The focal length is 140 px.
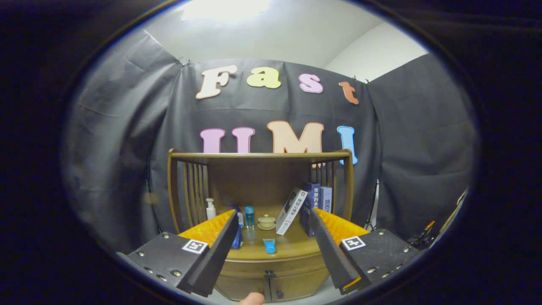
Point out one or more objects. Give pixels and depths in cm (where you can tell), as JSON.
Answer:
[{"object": "saucer", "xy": [266, 228], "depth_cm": 56.0}, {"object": "small dark knob", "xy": [269, 274]}, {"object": "white pump bottle", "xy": [210, 208], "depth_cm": 54.1}, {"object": "small blue tube", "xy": [269, 245], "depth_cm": 38.7}, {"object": "blue bottle", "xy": [250, 217], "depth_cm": 57.5}]

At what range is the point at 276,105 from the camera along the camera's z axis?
78.4cm

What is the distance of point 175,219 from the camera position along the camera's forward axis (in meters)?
0.283

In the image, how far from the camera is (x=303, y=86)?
2.789 ft

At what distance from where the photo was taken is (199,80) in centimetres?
72.6

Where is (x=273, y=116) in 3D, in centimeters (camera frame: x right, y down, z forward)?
(-0.3, -27.8, 77.0)

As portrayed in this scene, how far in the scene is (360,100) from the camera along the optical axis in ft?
3.110

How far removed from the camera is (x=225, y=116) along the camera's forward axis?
72.9 centimetres

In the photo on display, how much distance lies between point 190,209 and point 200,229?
41.7 cm

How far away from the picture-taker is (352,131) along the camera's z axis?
86.7cm

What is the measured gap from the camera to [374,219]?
0.909 m

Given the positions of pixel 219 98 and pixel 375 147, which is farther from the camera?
pixel 375 147

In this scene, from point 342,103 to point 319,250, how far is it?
3.514ft

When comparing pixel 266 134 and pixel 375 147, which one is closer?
pixel 266 134

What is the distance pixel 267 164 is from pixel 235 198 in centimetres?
25.9

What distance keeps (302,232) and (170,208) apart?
71.4cm

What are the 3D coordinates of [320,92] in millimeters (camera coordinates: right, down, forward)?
(341, -556, 870)
